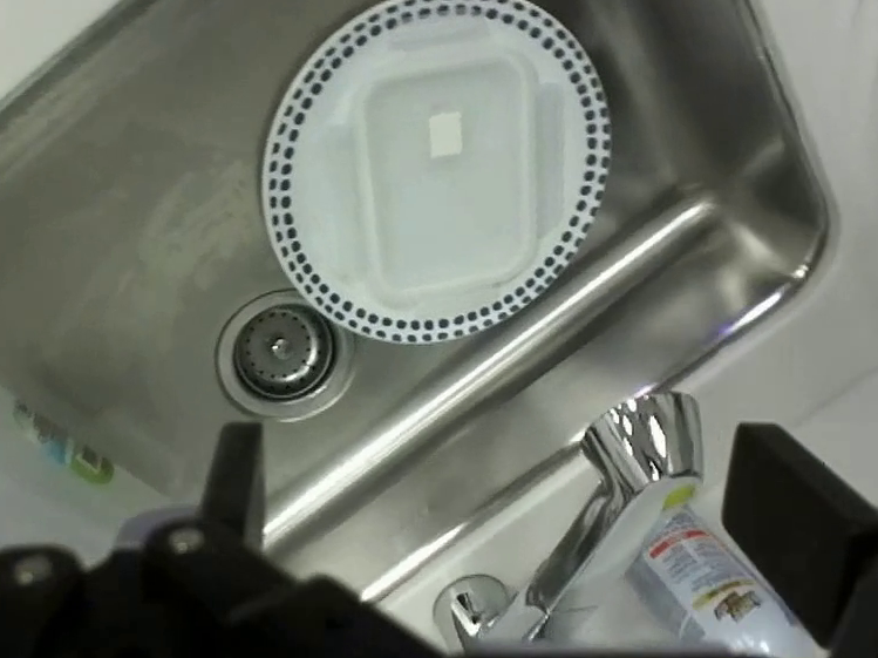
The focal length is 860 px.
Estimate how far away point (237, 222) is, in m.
0.639
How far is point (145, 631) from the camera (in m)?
0.113
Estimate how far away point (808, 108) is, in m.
0.544
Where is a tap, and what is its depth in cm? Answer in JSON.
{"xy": [639, 442], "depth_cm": 40.8}
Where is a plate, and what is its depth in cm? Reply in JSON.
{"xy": [436, 149], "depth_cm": 63.4}
